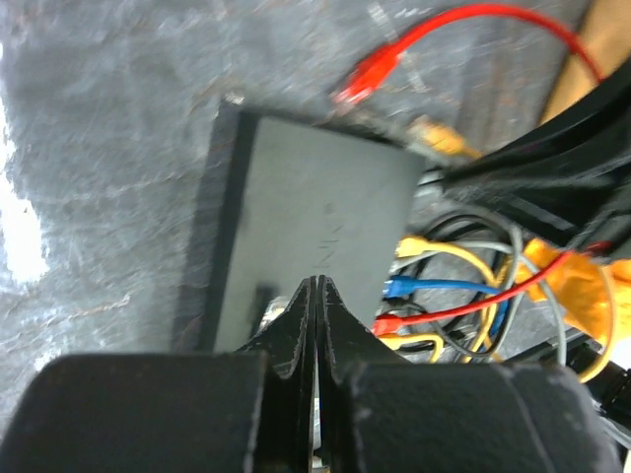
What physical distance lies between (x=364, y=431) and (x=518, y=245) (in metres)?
0.336

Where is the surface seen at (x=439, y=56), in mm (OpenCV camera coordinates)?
(68, -105, 222)

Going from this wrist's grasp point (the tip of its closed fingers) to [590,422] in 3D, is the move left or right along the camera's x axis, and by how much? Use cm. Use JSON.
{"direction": "right", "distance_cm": 2.3}

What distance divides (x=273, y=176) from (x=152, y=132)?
5.3 cm

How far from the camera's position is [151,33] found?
14.5 centimetres

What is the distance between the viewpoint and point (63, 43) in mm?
134

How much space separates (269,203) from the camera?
0.565ft

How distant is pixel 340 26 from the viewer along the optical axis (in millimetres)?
183

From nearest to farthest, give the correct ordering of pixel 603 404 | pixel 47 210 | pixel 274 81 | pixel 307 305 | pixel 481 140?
pixel 307 305
pixel 47 210
pixel 274 81
pixel 481 140
pixel 603 404

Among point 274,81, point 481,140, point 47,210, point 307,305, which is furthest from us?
point 481,140

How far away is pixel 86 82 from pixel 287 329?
12.2 cm

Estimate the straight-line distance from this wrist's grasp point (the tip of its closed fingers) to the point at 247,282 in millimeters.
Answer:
46

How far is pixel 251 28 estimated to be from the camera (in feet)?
0.535

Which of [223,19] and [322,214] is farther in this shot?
[322,214]

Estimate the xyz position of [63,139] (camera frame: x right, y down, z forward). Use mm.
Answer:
(-98, -37, 145)

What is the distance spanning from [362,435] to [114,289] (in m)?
0.180

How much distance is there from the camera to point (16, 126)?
13.7 cm

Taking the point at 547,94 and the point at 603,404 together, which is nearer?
the point at 547,94

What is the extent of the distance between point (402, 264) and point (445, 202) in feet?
0.216

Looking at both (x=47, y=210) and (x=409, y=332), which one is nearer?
(x=47, y=210)

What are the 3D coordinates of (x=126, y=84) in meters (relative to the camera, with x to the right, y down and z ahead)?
(-0.075, -0.059, 0.148)

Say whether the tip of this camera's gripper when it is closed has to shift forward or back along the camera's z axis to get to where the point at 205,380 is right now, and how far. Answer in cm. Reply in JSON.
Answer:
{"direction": "back", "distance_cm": 11.7}

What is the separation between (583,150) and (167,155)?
187 millimetres

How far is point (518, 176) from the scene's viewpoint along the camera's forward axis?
20.3 cm

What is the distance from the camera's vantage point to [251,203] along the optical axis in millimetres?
168

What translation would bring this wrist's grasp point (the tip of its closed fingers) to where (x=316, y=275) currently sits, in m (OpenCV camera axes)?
(-0.001, 0.001, 0.053)

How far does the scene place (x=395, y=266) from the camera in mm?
242
